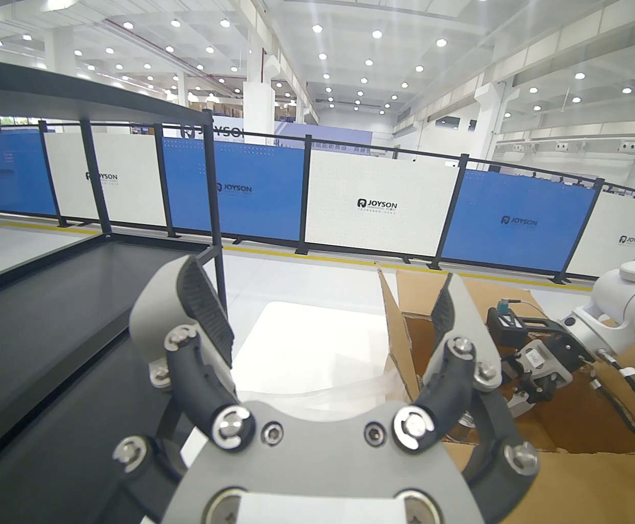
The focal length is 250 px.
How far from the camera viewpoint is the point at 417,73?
494.5 cm

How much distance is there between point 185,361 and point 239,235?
2.836 m

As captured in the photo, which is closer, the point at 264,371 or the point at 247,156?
the point at 264,371

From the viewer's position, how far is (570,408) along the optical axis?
351 millimetres

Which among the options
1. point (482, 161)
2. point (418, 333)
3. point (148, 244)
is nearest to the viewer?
point (418, 333)

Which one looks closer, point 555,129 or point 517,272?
point 517,272

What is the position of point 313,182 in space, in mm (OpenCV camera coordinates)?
(-38, -802, 2441)

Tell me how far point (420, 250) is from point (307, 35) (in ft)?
14.382

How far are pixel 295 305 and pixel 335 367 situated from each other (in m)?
0.251

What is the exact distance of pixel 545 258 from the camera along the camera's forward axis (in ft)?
8.078

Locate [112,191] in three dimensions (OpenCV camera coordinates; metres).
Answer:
(-2.193, -0.751, 2.560)

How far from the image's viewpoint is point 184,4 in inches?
126.25

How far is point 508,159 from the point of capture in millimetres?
4558

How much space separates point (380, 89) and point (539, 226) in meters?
4.864

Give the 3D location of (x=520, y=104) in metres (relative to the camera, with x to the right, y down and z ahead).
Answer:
(3.929, -3.065, 4.308)

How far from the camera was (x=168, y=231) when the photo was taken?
2714mm

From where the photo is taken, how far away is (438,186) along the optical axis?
2.320 m

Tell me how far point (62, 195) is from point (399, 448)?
379.7cm

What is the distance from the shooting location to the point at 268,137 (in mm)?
2398

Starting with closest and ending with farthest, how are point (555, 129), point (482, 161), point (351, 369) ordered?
point (351, 369)
point (482, 161)
point (555, 129)

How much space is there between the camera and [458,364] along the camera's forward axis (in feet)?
0.249

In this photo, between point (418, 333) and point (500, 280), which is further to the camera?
point (500, 280)

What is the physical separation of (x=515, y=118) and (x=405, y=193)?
4.436 meters
